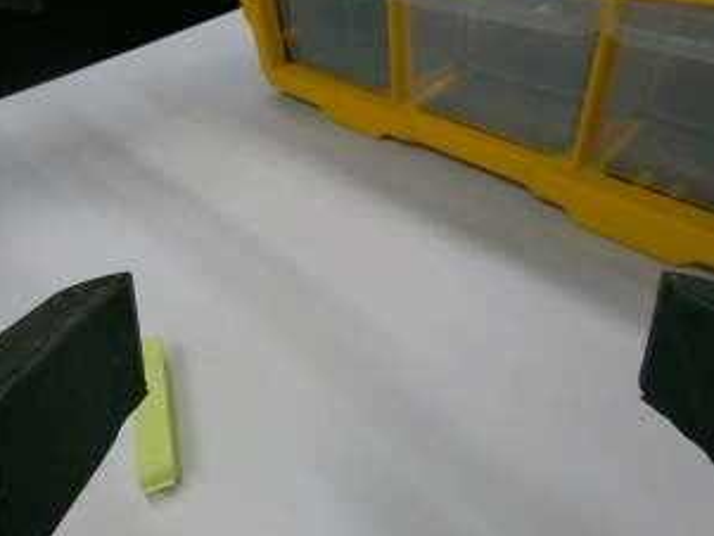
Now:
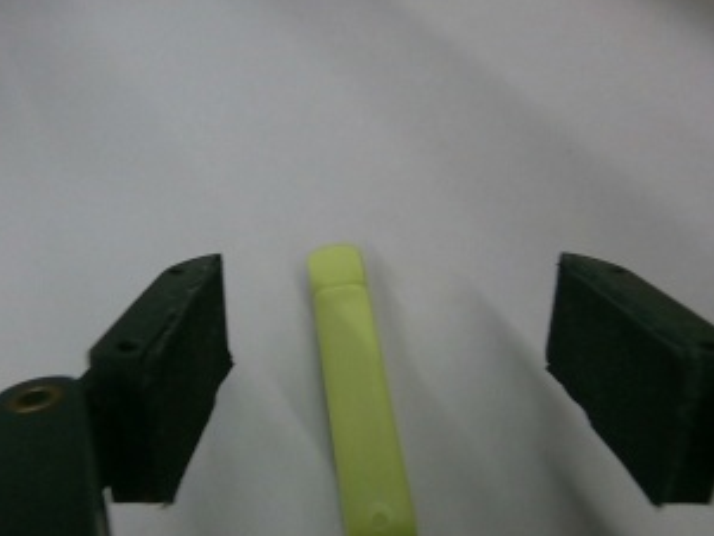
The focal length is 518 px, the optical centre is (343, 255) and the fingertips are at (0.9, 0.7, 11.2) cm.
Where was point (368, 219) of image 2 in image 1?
[173, 327]
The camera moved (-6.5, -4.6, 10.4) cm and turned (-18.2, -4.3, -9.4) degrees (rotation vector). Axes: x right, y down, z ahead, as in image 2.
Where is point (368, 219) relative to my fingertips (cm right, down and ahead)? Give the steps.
Match in image 1: (173, 327)
Lens distortion: small
With the camera's turn undone = (173, 327) rotated by (18.2, 4.3, 9.4) degrees = (217, 136)
Shift in x = 217 - 368 = -151 px
Pixels from centre = 217 - 343 = -126 px
Depth = (focal length · move right - pixels from centre · move ahead) / shift = (518 · (-6.5) - (-126) · 10.4) / (-151) = (-3367 - (-1310.4)) / (-151) = -2056.6 / (-151) = 13.6 cm
Right of the camera = (x - centre x) · depth / focal length = (368 - 343) · 13.6 / 518 = 0.7 cm
Down from the camera = (y - centre y) · depth / focal length = (219 - 255) · 13.6 / 518 = -0.9 cm
Offset = (right, down, depth) - fingertips = (0.7, -0.9, 13.6) - (0.9, 0.7, 11.2) = (-0.2, -1.6, 2.4) cm
Would the fingertips close on that exact spot? no
